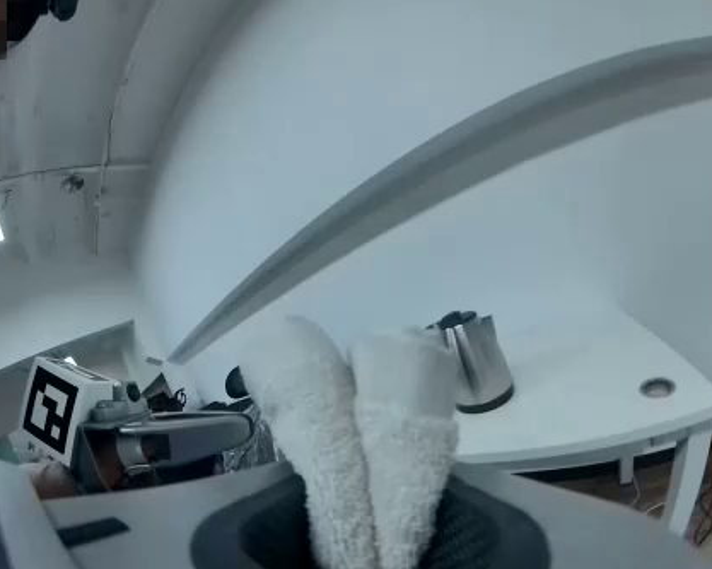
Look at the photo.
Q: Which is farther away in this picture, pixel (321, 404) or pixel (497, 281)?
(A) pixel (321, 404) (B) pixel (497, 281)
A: B
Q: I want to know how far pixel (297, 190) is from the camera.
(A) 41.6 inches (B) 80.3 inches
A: A
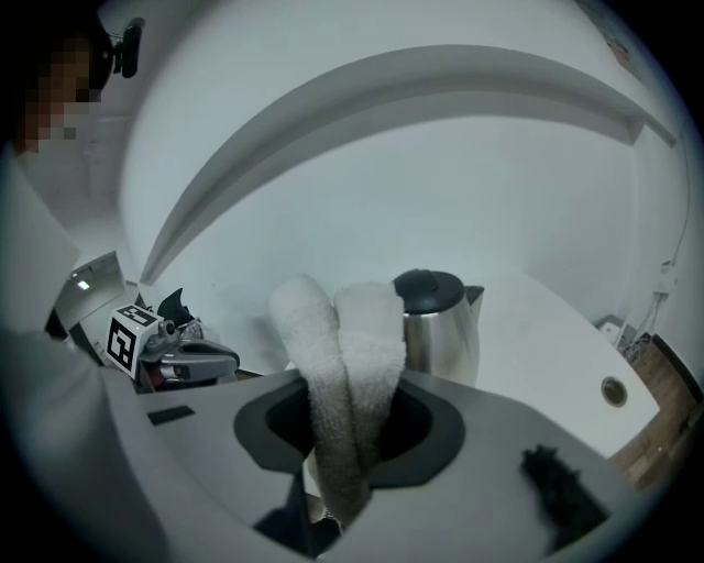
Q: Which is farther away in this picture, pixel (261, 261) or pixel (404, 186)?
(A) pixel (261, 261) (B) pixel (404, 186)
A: A
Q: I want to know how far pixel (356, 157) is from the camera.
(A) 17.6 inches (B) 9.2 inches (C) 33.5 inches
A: A
